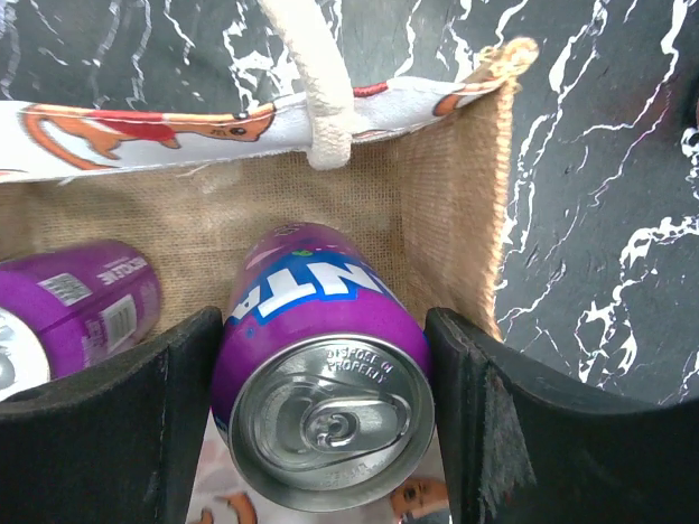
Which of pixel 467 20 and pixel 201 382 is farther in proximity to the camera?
pixel 467 20

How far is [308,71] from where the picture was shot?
10.0 centimetres

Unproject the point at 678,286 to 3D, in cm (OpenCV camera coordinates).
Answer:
(22.3, 1.6, 29.4)

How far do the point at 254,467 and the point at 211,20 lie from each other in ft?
0.755

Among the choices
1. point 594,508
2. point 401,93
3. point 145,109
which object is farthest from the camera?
point 145,109

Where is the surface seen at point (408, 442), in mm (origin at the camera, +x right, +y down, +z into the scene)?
(16, 49, 117)

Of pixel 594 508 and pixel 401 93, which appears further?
pixel 401 93

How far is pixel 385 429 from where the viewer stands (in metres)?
0.114

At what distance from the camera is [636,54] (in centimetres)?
26.4

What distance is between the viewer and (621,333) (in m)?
0.297

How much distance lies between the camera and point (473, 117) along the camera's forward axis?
11.8 centimetres

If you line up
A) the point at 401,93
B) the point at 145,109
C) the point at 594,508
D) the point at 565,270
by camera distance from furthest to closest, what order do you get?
1. the point at 565,270
2. the point at 145,109
3. the point at 401,93
4. the point at 594,508

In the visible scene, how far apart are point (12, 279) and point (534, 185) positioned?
10.60 inches

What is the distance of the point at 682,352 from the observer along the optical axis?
0.304m

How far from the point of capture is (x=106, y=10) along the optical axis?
0.769 feet

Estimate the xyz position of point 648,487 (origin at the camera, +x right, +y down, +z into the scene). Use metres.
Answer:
(0.035, 0.026, 0.050)

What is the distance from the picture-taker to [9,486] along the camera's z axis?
2.17 inches

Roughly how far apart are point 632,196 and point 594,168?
0.033m

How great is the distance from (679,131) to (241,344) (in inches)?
11.99

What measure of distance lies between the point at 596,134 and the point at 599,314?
0.117 meters

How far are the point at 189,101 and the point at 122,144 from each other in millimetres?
147

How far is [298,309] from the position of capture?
0.114m

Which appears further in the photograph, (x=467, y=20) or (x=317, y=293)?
(x=467, y=20)
